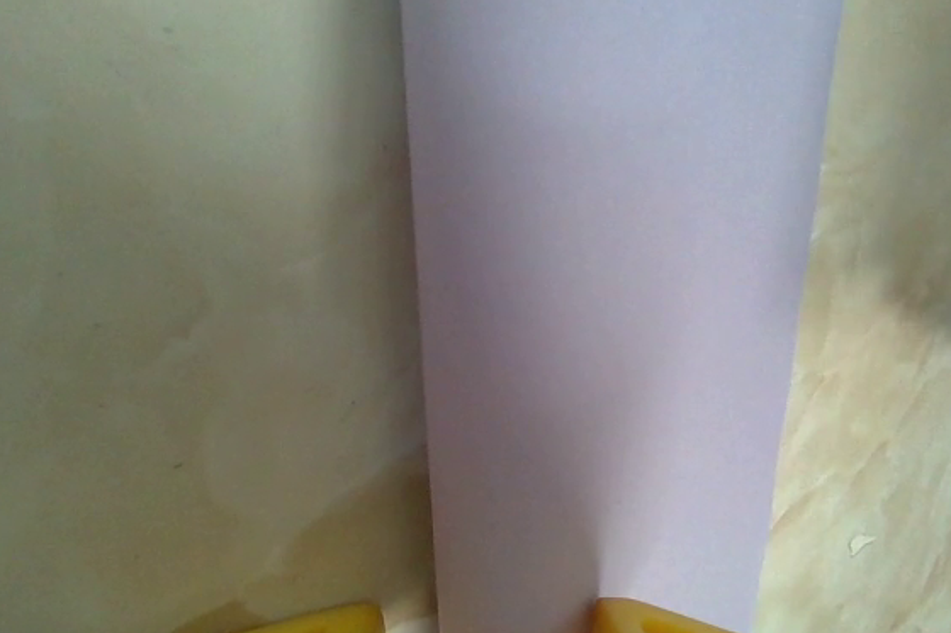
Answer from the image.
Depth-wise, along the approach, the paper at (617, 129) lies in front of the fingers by 2.1 centimetres.
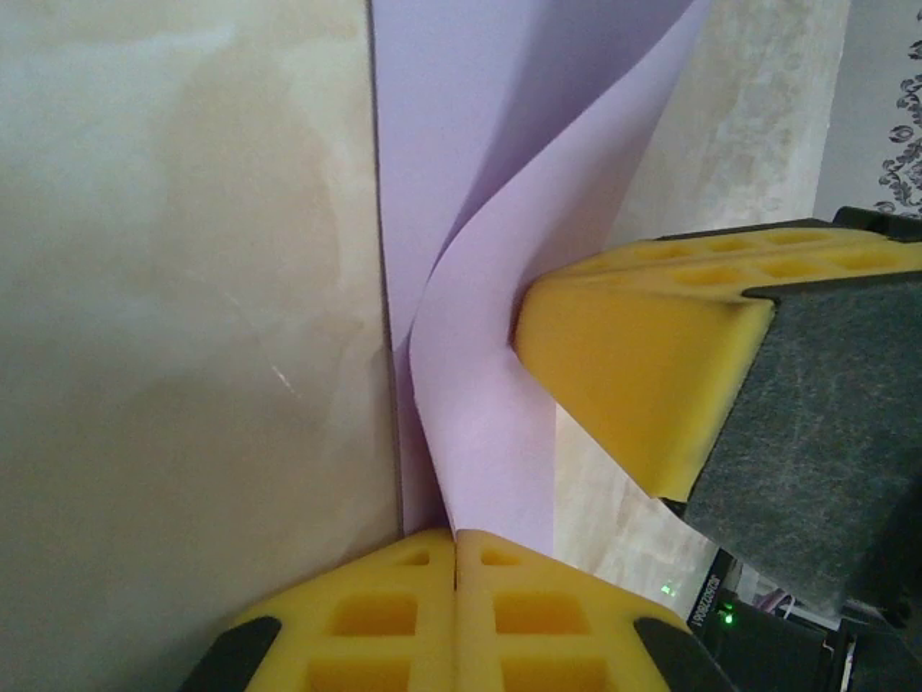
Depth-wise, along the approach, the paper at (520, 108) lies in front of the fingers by 3.1 centimetres.
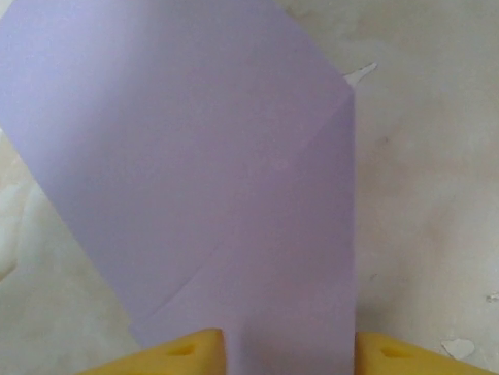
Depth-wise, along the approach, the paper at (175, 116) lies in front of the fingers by 5.8 centimetres.
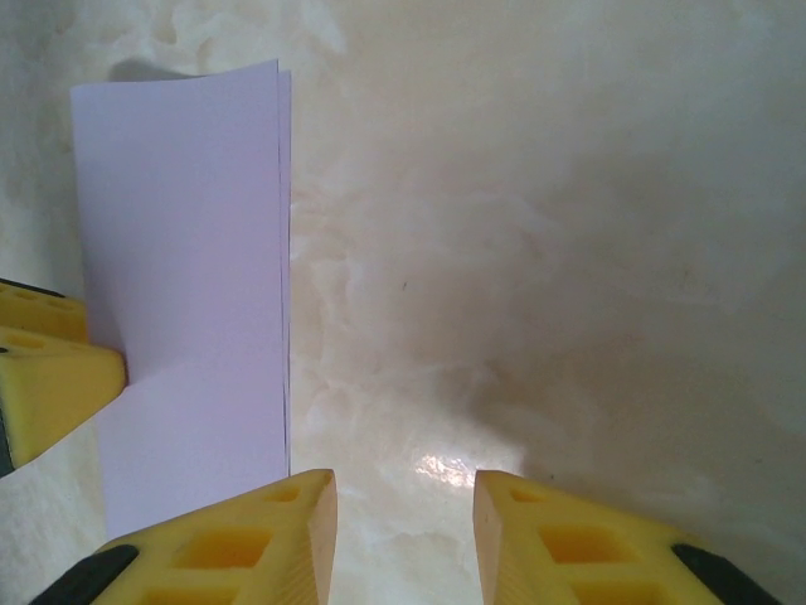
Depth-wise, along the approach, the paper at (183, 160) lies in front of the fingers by 9.1 centimetres.
